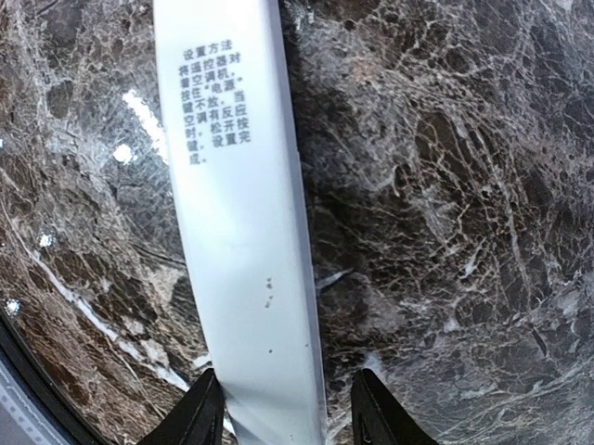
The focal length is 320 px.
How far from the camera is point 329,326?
0.100 m

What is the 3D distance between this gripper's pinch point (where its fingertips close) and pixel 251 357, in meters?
0.026

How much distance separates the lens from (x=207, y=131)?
65 mm

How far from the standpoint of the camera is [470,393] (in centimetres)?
9.8

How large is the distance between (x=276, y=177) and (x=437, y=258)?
5.7 cm

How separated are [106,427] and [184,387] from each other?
0.084 m

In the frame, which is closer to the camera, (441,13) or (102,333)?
(441,13)

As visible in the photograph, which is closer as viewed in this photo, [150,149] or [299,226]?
[299,226]

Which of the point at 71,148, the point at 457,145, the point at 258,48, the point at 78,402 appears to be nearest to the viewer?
the point at 258,48

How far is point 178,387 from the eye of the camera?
118 millimetres

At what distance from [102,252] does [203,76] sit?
0.082 m

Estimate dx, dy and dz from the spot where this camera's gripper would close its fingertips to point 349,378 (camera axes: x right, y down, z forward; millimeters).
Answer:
(22, 4, 10)

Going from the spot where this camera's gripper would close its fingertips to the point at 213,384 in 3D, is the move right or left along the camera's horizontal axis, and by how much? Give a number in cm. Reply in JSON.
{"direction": "left", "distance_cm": 2.2}

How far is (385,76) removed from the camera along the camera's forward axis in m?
0.080

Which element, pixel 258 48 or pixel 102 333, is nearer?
pixel 258 48

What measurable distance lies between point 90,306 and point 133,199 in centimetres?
5.6

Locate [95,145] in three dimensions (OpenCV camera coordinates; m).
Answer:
(-0.070, -0.028, 0.099)

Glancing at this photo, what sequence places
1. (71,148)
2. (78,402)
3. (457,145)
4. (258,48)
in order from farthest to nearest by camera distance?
(78,402) → (71,148) → (457,145) → (258,48)

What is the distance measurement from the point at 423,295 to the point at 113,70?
0.129m

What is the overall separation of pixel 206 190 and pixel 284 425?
0.230 feet

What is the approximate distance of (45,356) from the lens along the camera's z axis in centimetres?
13.4

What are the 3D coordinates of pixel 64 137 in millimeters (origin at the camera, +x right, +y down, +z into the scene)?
(-88, -34, 101)

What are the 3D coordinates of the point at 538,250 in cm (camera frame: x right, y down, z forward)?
(8.4, 0.9, 8.3)

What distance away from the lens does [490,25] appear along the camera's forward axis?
7.0 cm

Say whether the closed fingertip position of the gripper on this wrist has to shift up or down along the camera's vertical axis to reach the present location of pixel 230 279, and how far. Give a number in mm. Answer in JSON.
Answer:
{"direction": "up", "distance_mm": 39}

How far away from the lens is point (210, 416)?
0.074 metres

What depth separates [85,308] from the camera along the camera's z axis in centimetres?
11.7
